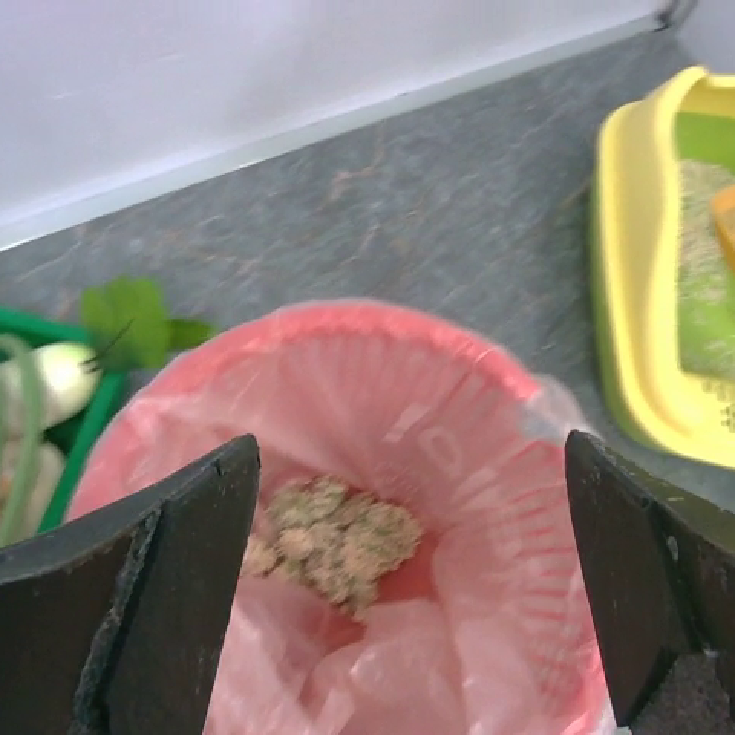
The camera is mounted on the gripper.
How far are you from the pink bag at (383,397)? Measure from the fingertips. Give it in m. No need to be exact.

0.21 m

